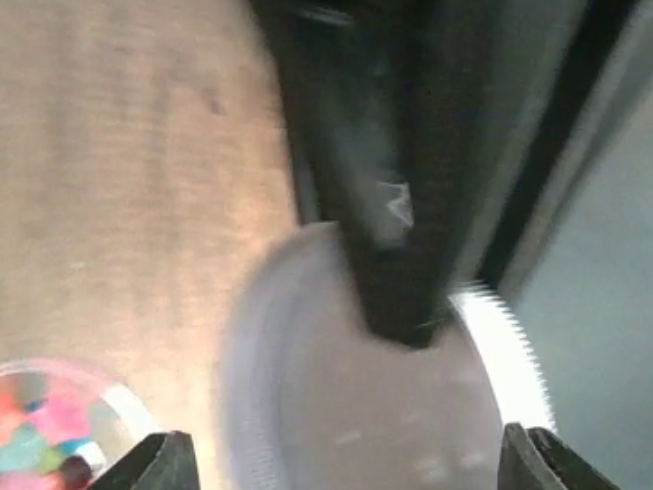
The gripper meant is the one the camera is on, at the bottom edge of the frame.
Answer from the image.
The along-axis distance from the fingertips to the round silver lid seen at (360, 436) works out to 4.0 centimeters.
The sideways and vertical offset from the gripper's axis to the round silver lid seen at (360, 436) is 0.2 centimeters right and 2.9 centimeters down.
